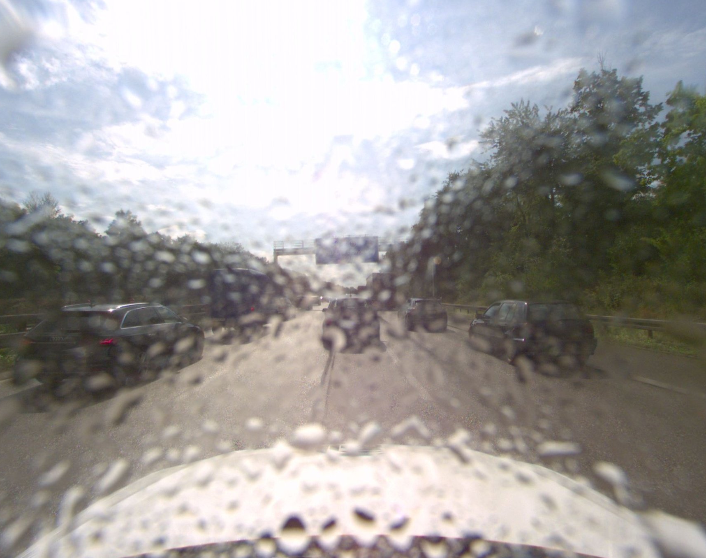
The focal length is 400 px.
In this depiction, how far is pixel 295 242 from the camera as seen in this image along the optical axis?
5080cm

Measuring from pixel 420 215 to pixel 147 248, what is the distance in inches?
2095

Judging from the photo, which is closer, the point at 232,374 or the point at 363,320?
the point at 232,374

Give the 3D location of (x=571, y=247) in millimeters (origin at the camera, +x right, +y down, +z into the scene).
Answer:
(13688, -1907, 25383)

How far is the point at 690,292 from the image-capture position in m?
14.5

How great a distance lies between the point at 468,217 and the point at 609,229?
2584 cm

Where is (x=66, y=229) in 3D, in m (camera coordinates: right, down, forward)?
(-44.72, -7.65, 61.59)

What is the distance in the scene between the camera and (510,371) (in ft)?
25.6

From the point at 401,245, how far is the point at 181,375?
44.9 metres

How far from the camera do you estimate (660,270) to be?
55.9 ft

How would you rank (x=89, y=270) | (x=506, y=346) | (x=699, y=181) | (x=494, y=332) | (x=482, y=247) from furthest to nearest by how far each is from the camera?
1. (x=89, y=270)
2. (x=482, y=247)
3. (x=699, y=181)
4. (x=494, y=332)
5. (x=506, y=346)

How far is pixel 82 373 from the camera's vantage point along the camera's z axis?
6.06 metres

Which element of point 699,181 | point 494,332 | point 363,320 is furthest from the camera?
point 699,181

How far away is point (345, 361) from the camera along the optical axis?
9.18 m

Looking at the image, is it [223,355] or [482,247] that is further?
[482,247]

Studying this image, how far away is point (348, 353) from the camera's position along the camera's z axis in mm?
10486

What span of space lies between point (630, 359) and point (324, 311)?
25.0 ft

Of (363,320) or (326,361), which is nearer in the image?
(326,361)

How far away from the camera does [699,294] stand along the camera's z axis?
14.4 metres

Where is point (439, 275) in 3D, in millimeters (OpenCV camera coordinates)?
(13031, -501, 60171)

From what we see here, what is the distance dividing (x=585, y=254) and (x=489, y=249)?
23.0 meters

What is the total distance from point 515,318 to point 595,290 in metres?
16.2

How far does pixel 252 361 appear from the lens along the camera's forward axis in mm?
9428
